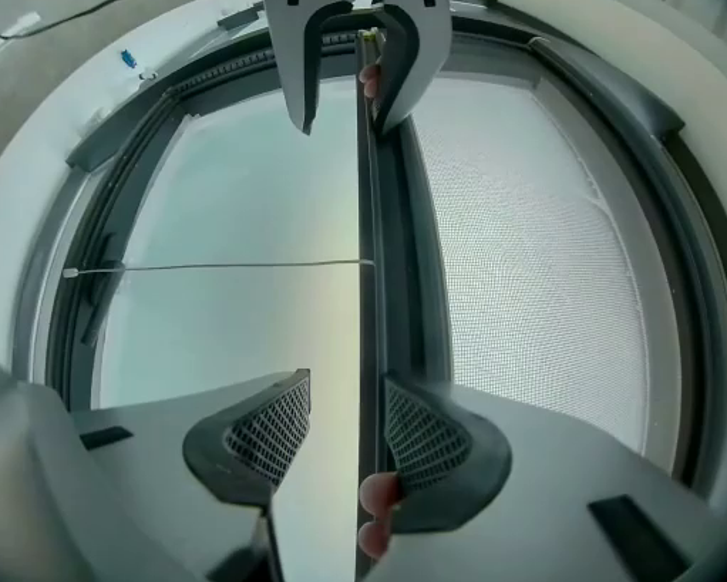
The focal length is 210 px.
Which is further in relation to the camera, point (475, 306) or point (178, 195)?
point (178, 195)

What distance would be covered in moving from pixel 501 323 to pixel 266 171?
1.061 feet

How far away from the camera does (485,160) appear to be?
8.94 inches

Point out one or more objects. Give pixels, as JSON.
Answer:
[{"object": "bar", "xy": [366, 217]}]

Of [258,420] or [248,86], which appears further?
[248,86]

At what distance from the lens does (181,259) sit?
215mm

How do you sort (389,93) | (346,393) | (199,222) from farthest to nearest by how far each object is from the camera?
(199,222)
(346,393)
(389,93)

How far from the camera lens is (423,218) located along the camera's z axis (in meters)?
0.120

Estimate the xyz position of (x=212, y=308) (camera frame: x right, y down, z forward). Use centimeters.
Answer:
(-16.1, 2.2, 20.0)

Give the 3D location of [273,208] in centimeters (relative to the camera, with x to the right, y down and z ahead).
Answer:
(-10.4, -9.5, 22.4)

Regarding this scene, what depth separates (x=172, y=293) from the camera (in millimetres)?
206

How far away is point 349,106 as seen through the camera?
267 millimetres

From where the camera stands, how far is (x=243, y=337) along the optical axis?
0.192 m

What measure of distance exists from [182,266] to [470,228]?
0.336 meters

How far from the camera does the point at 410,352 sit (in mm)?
112

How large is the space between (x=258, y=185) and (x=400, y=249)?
0.732 feet

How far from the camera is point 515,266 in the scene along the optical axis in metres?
0.194

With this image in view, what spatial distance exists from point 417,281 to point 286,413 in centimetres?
9.2
